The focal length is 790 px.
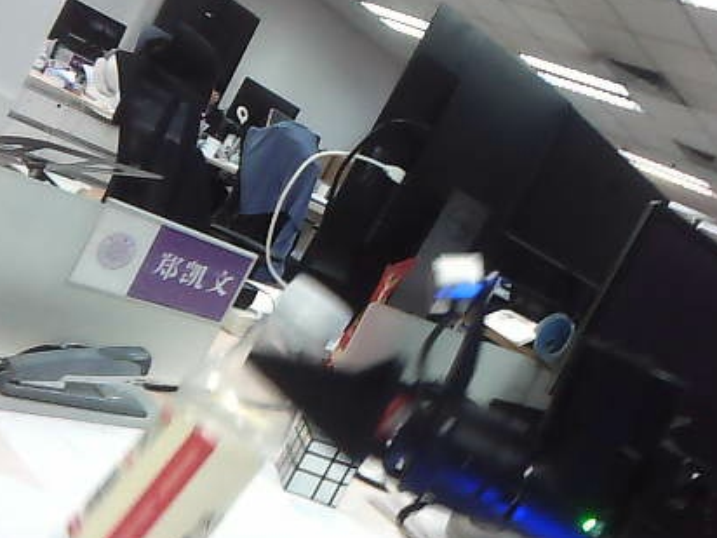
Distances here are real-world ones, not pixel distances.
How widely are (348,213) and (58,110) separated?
2.654 m

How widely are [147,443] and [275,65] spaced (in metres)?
5.420

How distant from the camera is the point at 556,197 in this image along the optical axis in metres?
1.369

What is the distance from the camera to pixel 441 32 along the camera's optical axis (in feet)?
3.816

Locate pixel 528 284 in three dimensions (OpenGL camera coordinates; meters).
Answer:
(0.310, -0.029, -1.423)

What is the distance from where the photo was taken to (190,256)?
2.679ft

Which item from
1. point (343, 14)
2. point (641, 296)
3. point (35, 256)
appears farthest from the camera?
point (343, 14)

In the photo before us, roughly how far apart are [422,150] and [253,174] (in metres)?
2.237

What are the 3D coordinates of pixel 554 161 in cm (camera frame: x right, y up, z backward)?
(33.3, 18.4, -132.6)

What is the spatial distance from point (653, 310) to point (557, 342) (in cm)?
17.0

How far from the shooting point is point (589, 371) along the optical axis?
397 millimetres

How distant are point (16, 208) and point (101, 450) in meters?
0.218

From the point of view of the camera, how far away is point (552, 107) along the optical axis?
1.280 metres

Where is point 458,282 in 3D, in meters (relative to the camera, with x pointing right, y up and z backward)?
(0.055, -0.008, -0.431)

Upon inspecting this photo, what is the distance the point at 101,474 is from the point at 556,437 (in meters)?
0.381

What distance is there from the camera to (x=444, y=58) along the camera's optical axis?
116.7 cm

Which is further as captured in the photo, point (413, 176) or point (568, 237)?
point (568, 237)

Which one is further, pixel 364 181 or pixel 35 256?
pixel 364 181

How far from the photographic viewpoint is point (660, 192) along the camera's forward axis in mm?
1576

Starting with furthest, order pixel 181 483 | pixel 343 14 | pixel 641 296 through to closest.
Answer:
pixel 343 14 → pixel 641 296 → pixel 181 483

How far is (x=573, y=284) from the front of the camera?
1506 millimetres

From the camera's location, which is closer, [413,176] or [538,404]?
[413,176]

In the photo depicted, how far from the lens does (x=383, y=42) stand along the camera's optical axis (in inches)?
225.67
